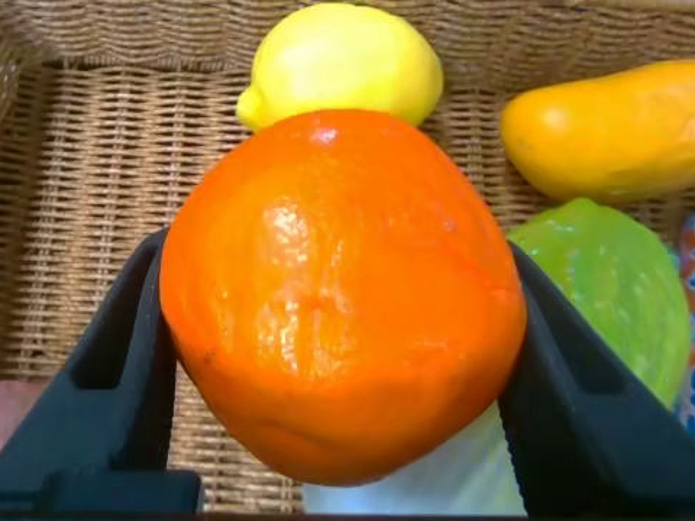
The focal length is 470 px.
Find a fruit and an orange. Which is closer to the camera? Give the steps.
Fruit: pixel (343, 57), depth ≈ 17.7 cm
Orange: pixel (343, 304), depth ≈ 7.3 cm
Compare the depths: 7.3 < 17.7
Closer to the camera: orange
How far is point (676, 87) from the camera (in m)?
0.19
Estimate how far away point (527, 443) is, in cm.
8.9
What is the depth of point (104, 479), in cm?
6.4
